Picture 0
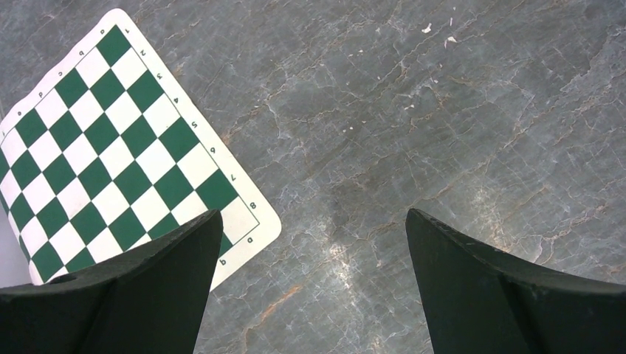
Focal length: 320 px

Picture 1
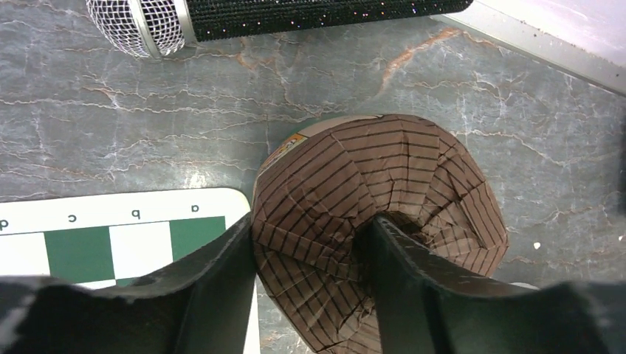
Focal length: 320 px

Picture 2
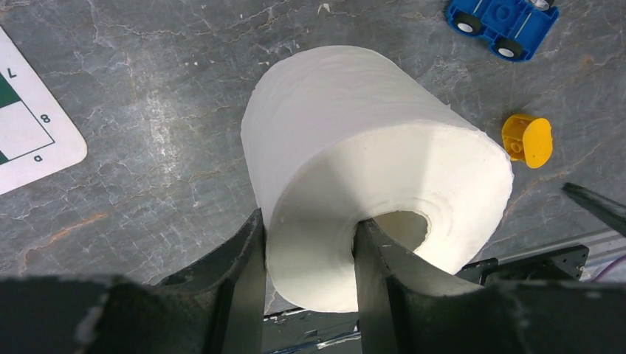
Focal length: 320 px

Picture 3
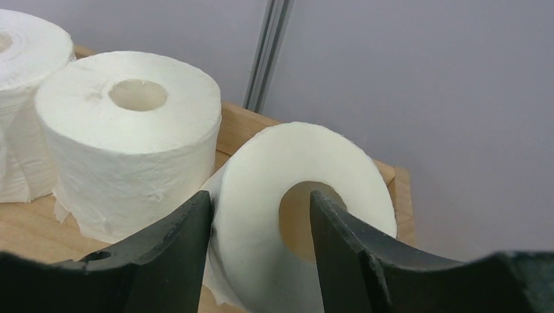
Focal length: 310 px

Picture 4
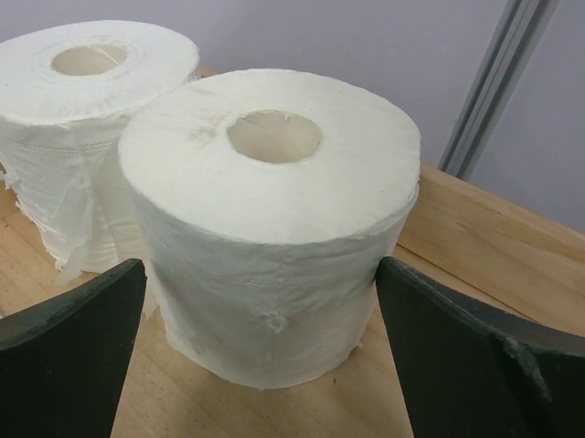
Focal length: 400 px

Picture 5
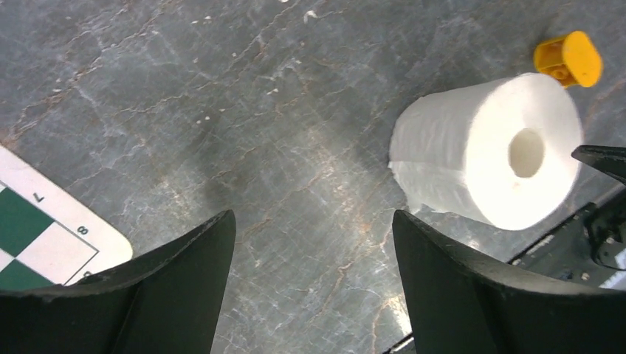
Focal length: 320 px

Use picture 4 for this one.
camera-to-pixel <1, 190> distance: 0.231 m
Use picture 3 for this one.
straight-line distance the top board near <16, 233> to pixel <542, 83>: 0.511 m
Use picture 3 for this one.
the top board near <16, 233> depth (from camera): 0.213 m
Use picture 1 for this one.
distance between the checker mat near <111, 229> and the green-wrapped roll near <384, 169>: 0.185 m
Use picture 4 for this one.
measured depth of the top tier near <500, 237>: 0.206 m
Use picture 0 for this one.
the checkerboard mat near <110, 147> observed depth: 0.366 m
